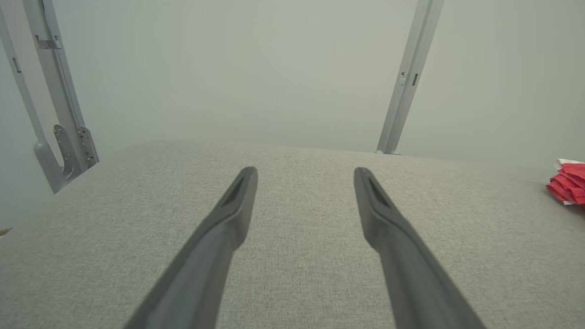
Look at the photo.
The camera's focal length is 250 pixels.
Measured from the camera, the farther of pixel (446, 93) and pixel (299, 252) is pixel (446, 93).
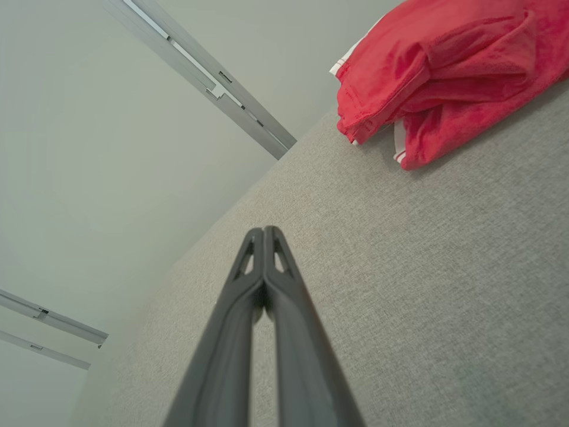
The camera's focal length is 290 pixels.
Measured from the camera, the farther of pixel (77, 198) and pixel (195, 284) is pixel (77, 198).
